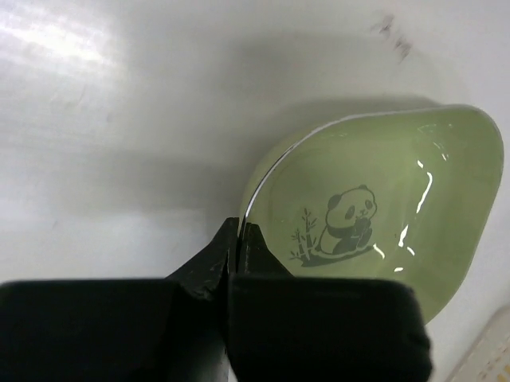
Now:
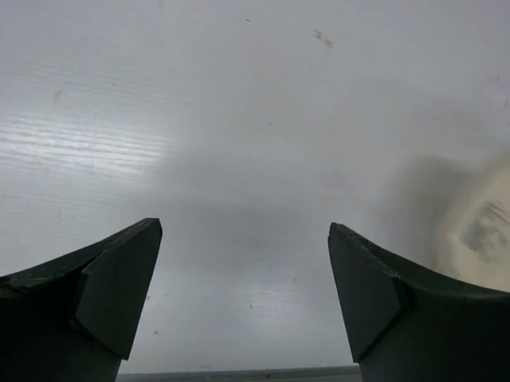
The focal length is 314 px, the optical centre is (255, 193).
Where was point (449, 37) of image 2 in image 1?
out of view
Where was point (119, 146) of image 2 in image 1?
out of view
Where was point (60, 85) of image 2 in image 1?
out of view
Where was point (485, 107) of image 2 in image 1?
out of view
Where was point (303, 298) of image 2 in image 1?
out of view
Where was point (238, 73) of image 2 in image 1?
[178, 113]
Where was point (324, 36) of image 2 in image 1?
[394, 32]
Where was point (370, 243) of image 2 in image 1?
on the gripper
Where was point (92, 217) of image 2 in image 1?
out of view
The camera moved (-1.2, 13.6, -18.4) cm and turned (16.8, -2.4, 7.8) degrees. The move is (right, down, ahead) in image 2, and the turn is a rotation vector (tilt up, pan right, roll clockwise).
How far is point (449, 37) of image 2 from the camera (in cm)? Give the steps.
In image 1: out of view, so can't triangulate
Depth by eye ~ 39.5 cm
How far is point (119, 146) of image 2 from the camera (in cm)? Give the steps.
In image 1: out of view, so can't triangulate
Depth by eye ~ 30.1 cm
